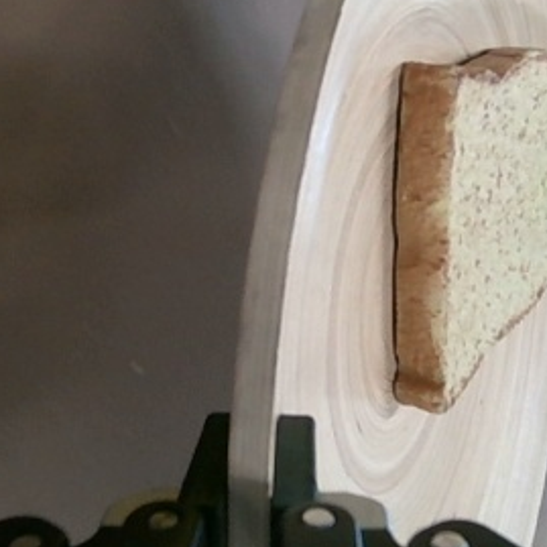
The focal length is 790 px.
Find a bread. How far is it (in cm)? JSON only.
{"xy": [493, 133], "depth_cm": 26.3}
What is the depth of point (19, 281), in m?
0.262
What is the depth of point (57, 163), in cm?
27.2
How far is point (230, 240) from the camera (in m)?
0.360
